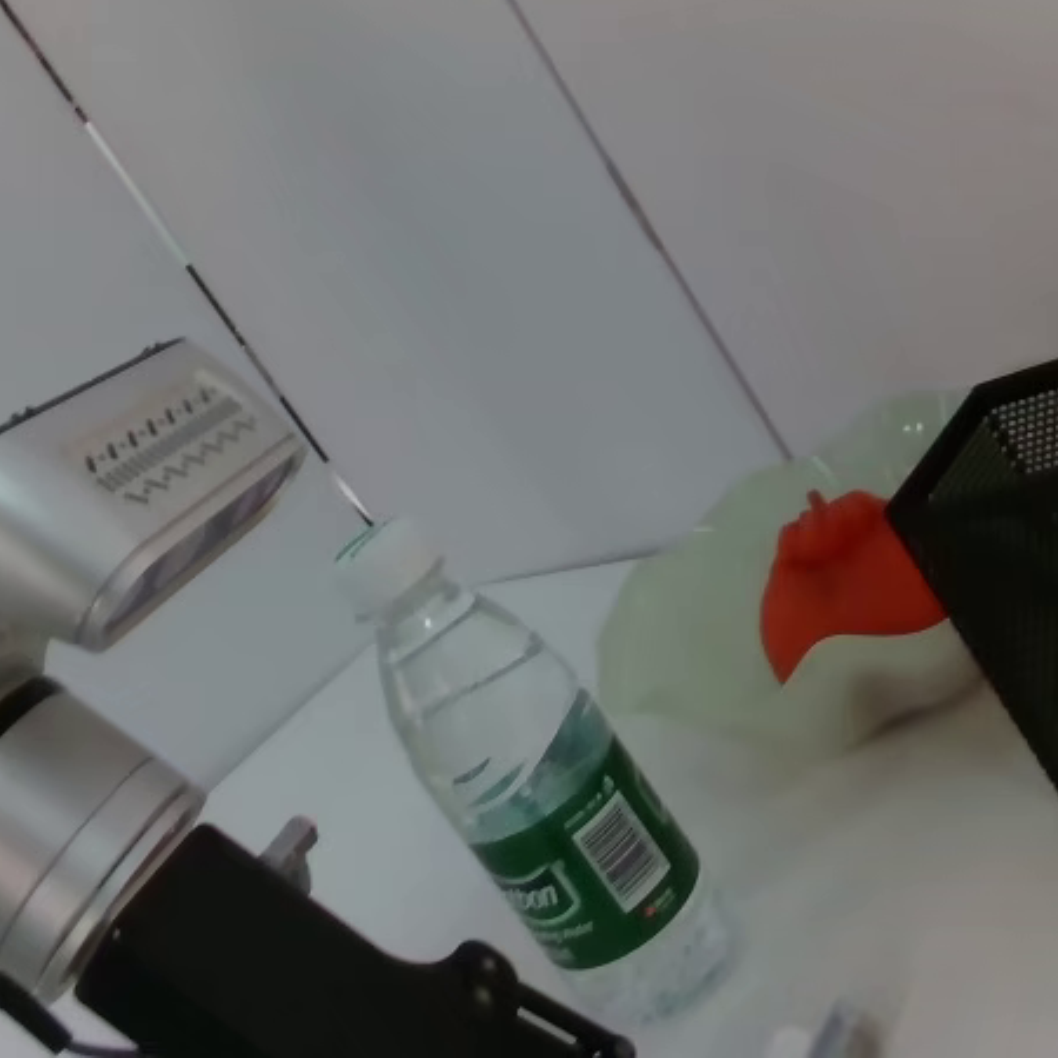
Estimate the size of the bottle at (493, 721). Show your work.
True span ≈ 17.9 cm
Edge pixels: (362, 535), (689, 997)
Span in pixels = √((689 - 362)² + (997 - 535)²) = 566 px
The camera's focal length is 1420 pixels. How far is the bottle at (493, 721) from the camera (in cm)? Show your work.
Depth = focal length · true span / span in pixels = 1420 · 17.9 / 566 = 44.9 cm
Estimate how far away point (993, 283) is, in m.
0.576
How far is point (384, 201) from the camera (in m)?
0.812
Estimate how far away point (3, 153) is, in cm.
93.5
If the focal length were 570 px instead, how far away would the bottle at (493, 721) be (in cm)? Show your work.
Depth = focal length · true span / span in pixels = 570 · 17.9 / 566 = 18.0 cm
